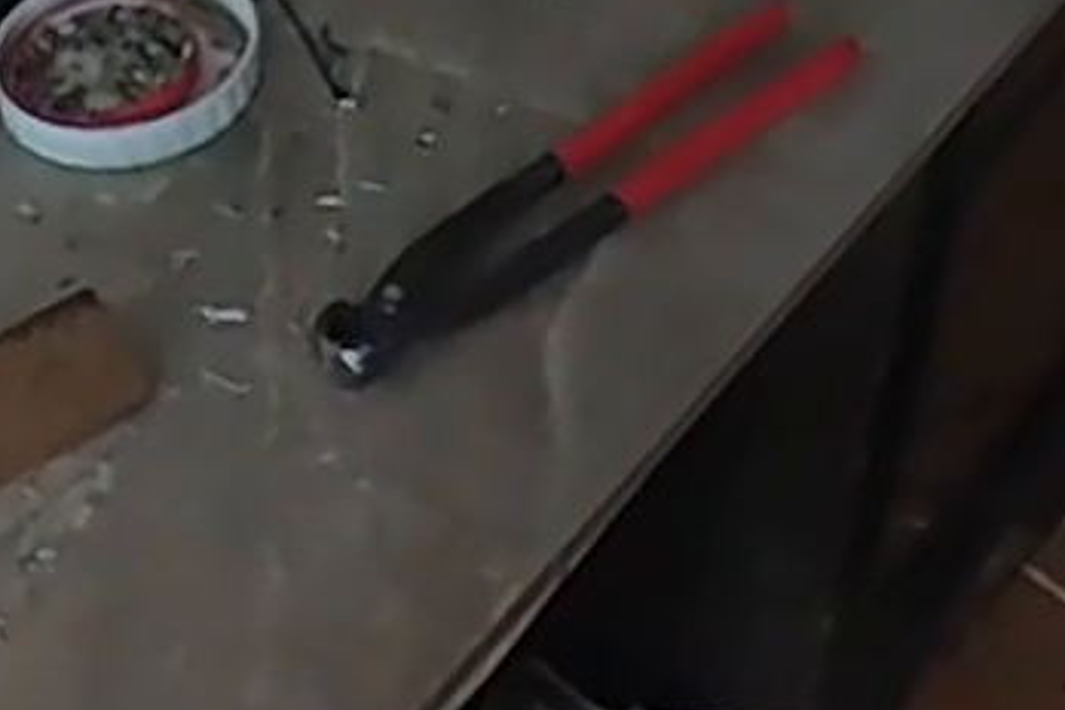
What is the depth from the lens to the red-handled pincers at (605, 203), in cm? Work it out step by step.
Edge pixels: (341, 381), (843, 37)
Physical span across the line of sight ≈ 18.1 cm
Span in pixels = √((843 − 341)² + (381 − 37)²) = 609 px
Focal length ≈ 1870 px
Distance = focal length × physical span / span in pixels = 1870 × 18.1 / 609 = 55.6 cm
